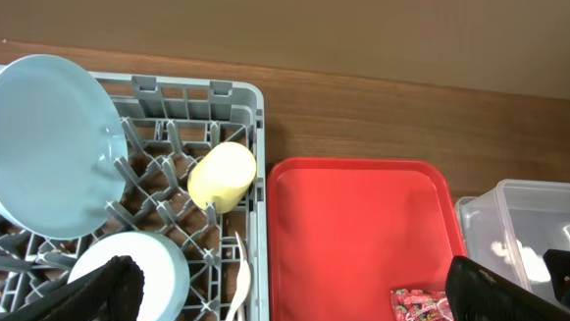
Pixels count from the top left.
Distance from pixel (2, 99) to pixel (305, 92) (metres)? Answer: 0.406 metres
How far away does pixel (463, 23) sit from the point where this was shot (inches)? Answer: 19.2 inches
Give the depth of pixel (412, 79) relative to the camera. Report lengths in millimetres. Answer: 610 millimetres
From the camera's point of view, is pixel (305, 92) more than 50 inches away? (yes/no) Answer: no
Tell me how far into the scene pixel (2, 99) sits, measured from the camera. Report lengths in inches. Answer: 10.9 inches
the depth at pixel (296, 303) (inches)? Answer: 16.3 inches
